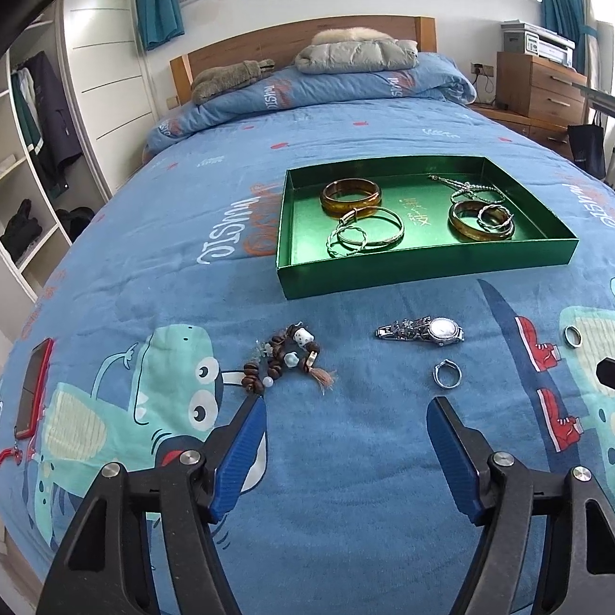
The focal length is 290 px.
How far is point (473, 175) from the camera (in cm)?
37.2
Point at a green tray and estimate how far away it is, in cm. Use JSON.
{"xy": [430, 250], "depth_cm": 22.0}
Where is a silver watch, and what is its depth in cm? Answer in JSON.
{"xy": [443, 331], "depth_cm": 20.4}
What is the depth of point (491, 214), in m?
0.298
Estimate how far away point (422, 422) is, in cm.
17.4
